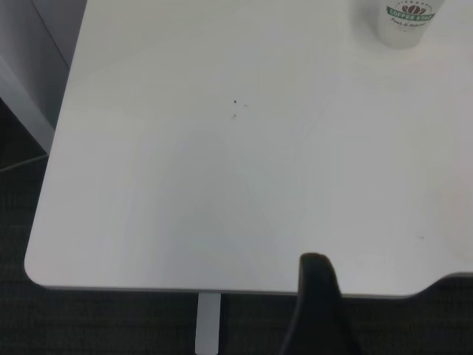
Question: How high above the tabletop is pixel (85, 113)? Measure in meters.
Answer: 0.000 meters.

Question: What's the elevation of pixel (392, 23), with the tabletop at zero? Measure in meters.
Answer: 0.039 meters.

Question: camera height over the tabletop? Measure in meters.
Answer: 0.468 meters.

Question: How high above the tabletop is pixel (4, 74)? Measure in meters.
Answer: 0.055 meters.

